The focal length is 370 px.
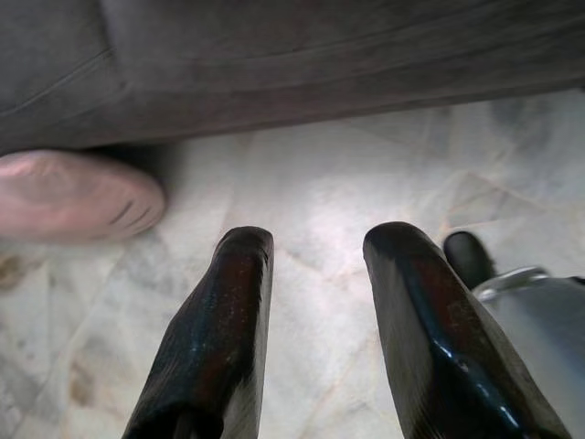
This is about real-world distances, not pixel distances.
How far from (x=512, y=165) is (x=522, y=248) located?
137mm

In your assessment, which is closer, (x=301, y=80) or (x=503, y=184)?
(x=301, y=80)

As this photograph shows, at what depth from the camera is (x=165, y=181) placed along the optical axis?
86.6 cm

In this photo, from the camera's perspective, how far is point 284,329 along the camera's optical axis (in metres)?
0.754

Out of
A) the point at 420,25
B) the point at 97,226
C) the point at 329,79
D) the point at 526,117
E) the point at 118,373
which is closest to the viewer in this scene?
the point at 420,25

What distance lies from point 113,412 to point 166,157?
2.137 ft

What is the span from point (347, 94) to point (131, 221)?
564mm

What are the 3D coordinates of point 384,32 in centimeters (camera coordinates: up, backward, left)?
(15.2, -30.1, -7.3)

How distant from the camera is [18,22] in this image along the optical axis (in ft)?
1.291

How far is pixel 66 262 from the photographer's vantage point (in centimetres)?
97.9

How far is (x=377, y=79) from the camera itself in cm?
34.9

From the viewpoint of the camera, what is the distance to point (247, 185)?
2.595ft

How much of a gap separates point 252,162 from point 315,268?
0.260 m

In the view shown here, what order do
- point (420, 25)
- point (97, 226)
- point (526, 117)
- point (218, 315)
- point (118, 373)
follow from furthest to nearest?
point (118, 373), point (97, 226), point (526, 117), point (420, 25), point (218, 315)

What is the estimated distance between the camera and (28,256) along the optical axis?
1.033m

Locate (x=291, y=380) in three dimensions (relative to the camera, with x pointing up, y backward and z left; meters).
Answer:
(-0.329, -0.750, 0.009)

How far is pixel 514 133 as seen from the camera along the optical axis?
605 mm

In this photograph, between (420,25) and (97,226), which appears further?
(97,226)

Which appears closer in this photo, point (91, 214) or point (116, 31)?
point (116, 31)

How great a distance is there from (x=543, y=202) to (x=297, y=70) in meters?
0.479

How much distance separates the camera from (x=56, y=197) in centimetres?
60.7

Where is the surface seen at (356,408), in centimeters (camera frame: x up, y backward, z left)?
(-36.2, -70.3, -11.5)

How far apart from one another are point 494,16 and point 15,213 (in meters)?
0.732
